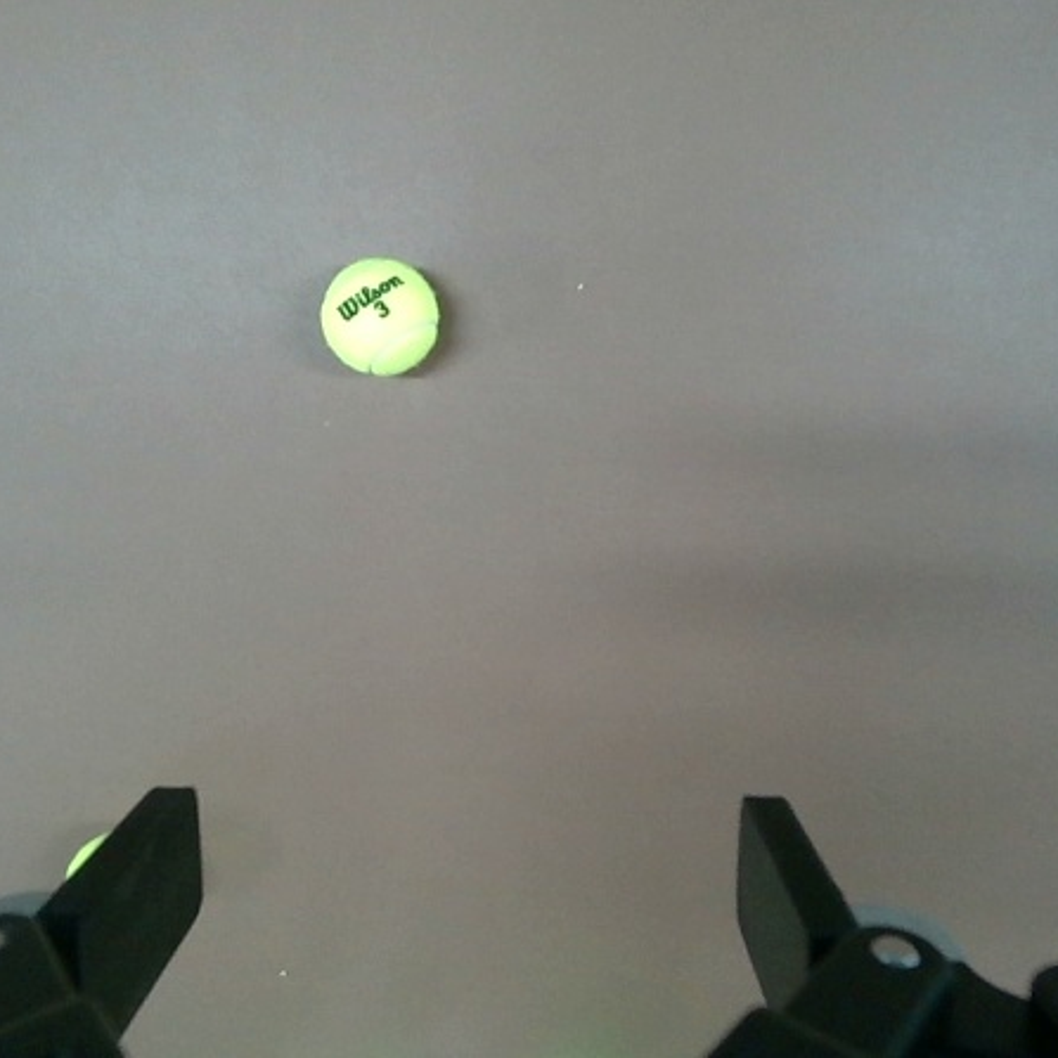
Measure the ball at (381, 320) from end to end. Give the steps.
Real size ~ 6.7 cm
Edge pixels: (381, 259), (381, 375)
Size in pixels = 375 - 259 = 116 px
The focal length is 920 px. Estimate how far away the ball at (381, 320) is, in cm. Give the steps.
Depth = focal length * real size / size in pixels = 920 * 6.7 / 116 = 53.1 cm
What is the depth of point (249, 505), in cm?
60.6
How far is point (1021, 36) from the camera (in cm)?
54.6
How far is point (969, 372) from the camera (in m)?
0.584
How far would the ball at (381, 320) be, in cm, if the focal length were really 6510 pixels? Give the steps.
Depth = focal length * real size / size in pixels = 6510 * 6.7 / 116 = 376.0 cm
